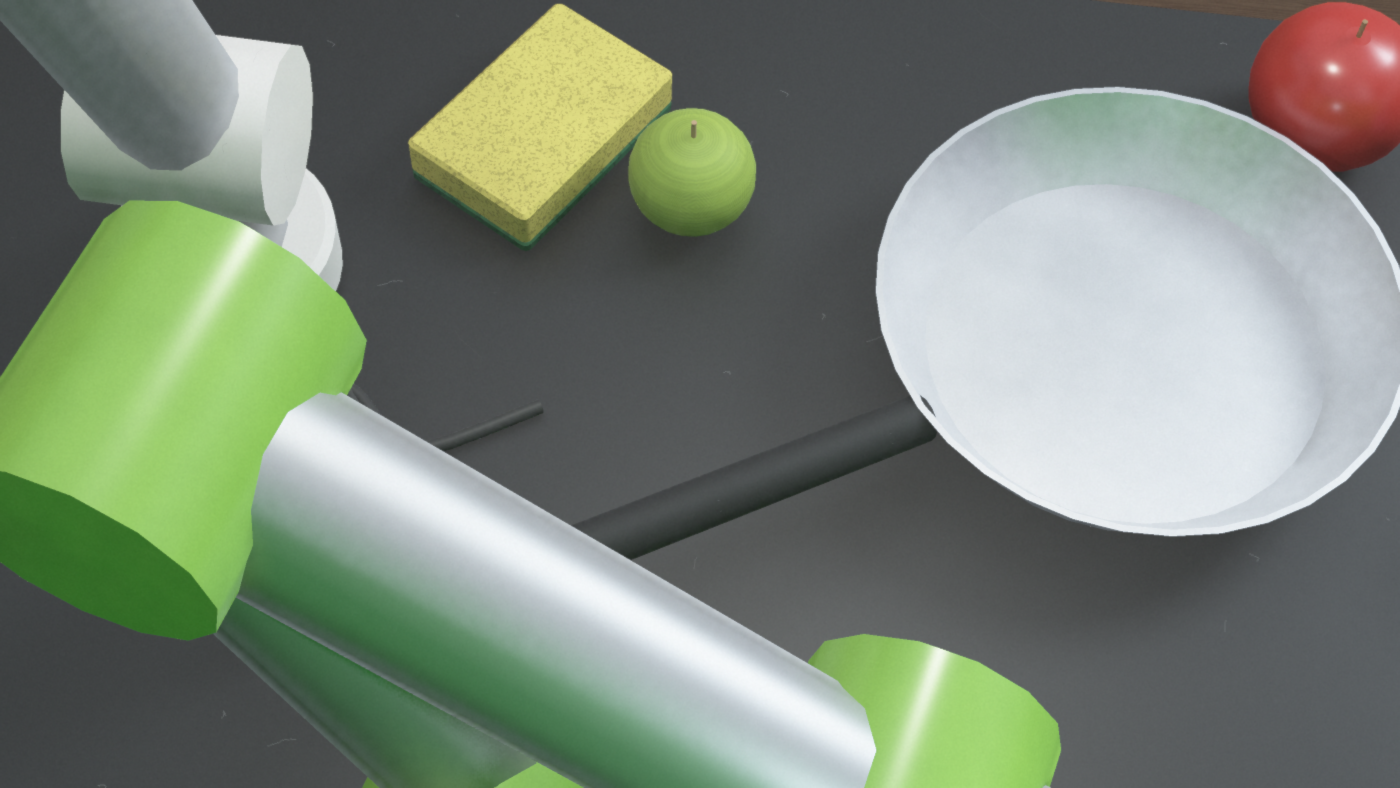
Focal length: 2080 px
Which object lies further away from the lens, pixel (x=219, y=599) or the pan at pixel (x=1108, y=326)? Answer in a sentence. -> The pan at pixel (x=1108, y=326) is more distant.
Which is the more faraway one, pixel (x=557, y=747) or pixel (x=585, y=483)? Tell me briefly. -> pixel (x=585, y=483)
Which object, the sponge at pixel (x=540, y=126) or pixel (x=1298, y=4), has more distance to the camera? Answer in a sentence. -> Pixel (x=1298, y=4) is the farther one.
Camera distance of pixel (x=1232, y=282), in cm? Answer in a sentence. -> The camera is 98.8 cm from pixel (x=1232, y=282).
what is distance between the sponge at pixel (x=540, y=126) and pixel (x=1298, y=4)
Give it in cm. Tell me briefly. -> Roughly 149.8 cm.
